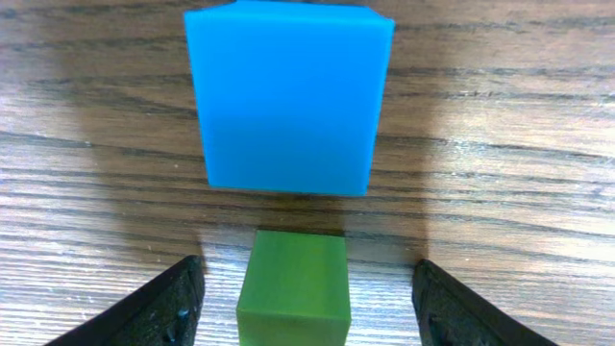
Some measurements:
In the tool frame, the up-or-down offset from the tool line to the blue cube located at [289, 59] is 7 cm up.
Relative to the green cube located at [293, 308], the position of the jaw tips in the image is higher.
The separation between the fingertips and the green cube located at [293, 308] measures 3 cm.
